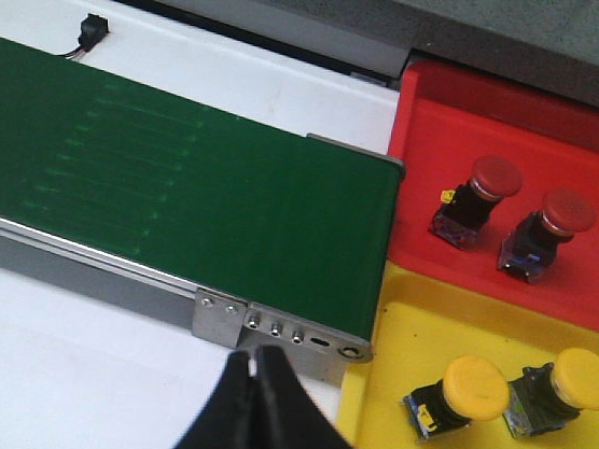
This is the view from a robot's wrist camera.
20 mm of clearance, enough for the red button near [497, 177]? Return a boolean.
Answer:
false
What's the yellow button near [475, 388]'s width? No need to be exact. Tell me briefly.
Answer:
36 mm
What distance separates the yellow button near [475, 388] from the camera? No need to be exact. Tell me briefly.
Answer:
Around 298 mm.
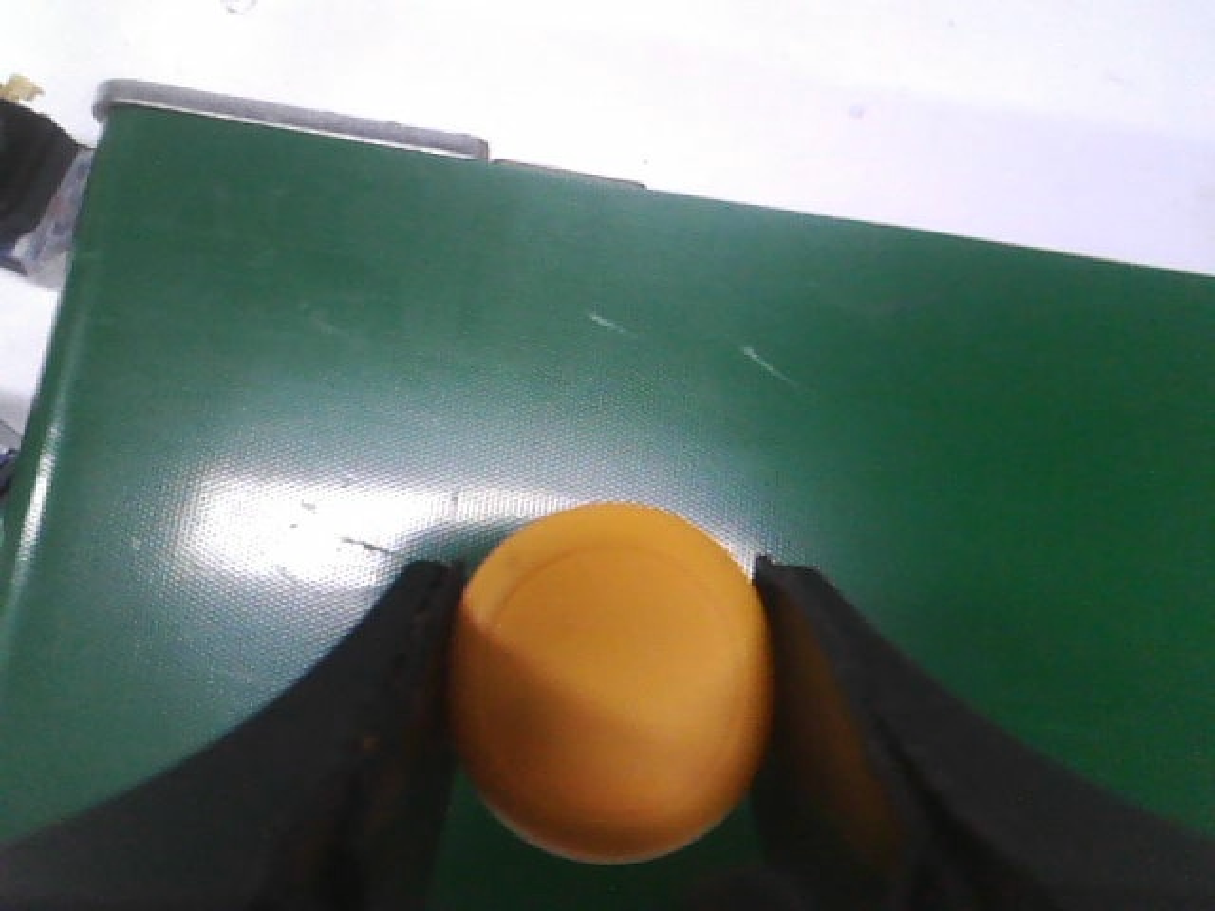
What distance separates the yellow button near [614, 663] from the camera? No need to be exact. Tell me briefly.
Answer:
Around 104 mm.
